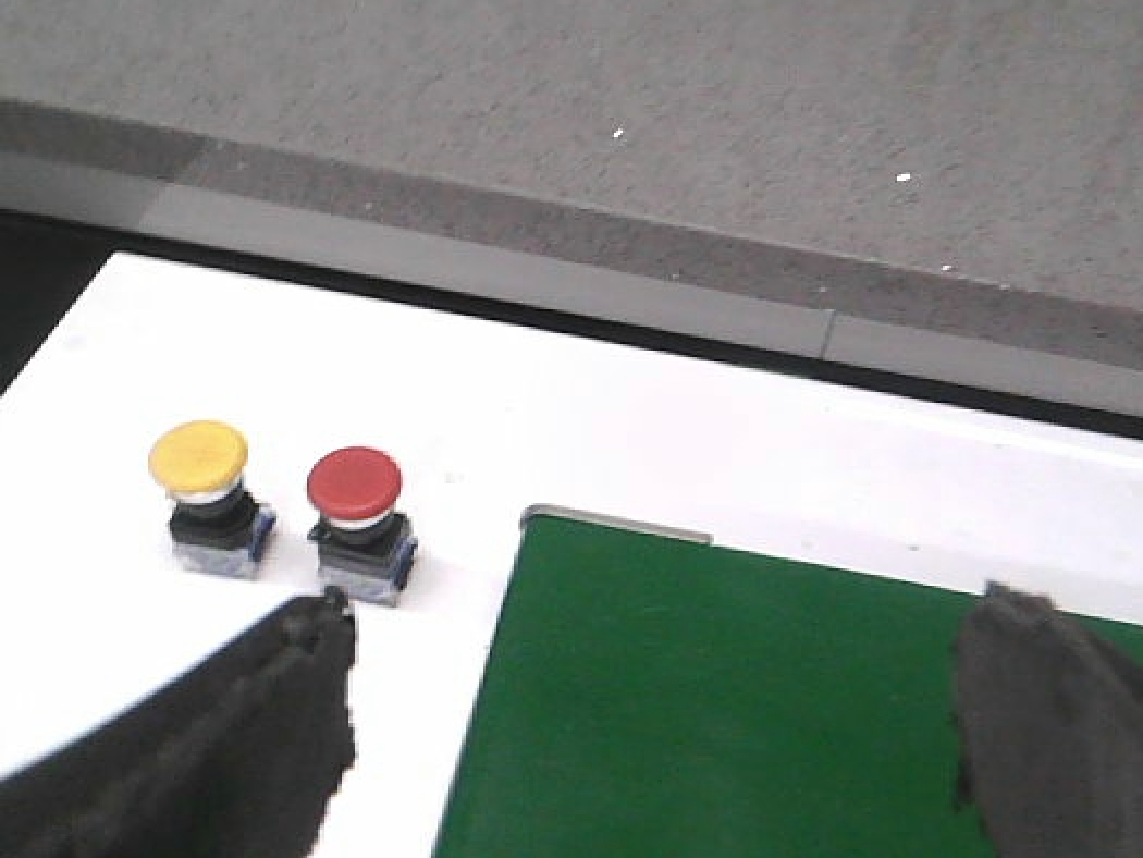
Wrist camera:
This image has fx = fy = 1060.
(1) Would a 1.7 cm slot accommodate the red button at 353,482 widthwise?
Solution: no
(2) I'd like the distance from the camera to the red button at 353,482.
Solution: 44.3 cm
